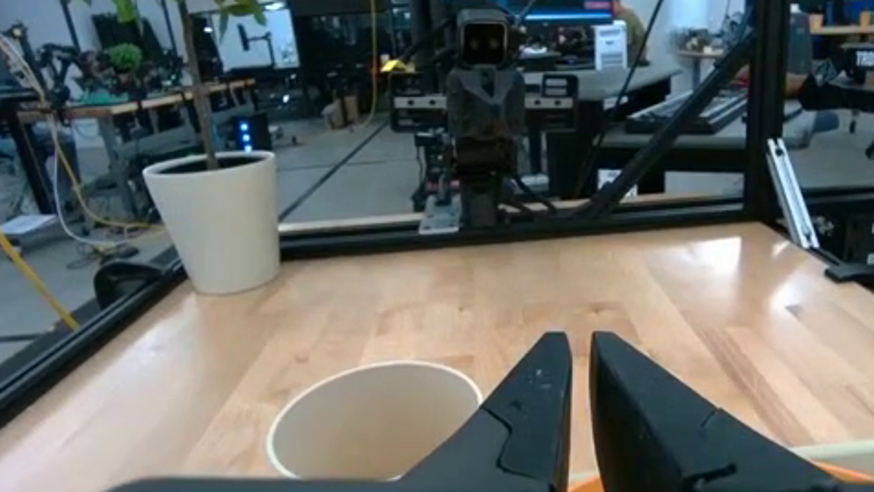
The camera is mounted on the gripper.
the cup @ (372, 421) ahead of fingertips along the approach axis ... 13.0 centimeters
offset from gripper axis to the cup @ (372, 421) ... 7.8 centimeters left and 10.2 centimeters down
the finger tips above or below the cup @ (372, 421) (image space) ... above
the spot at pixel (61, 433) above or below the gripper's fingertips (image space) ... below
